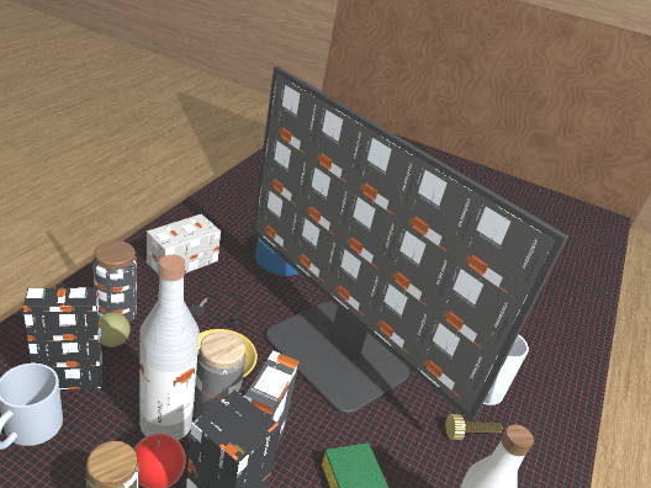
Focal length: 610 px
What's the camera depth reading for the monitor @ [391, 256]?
89.5 cm
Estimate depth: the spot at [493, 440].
98.3 cm
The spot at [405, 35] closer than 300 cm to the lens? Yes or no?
yes
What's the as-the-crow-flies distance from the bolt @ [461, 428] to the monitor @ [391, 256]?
29.1 cm
